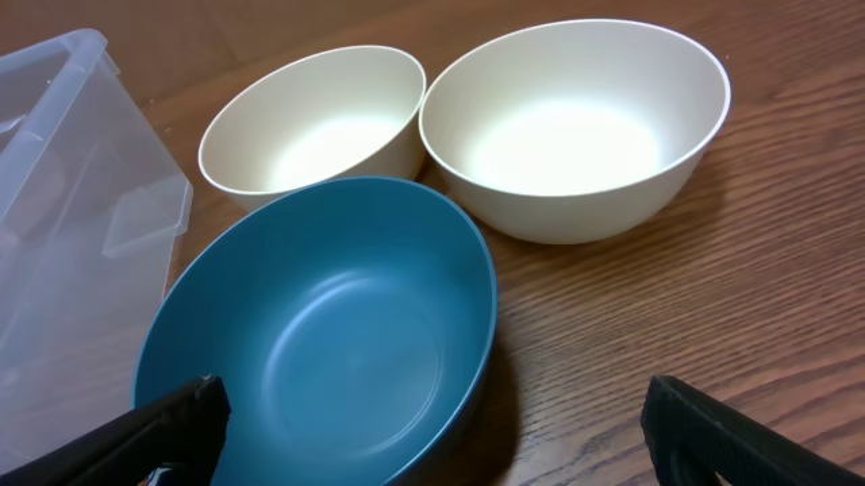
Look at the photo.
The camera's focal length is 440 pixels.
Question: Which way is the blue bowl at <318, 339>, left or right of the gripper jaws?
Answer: left

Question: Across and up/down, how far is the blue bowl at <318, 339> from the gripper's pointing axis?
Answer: left by 2.6 in and down by 3.4 in

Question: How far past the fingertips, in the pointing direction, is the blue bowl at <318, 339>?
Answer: about 5.4 in

